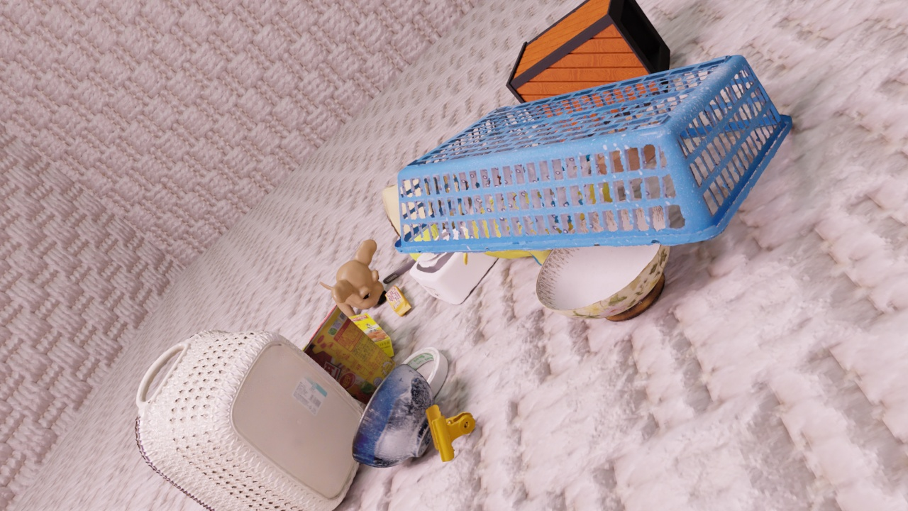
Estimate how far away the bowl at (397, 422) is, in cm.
68.9
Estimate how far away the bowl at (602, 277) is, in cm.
62.3
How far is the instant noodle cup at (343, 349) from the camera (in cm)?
84.7
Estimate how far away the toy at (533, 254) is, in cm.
79.0
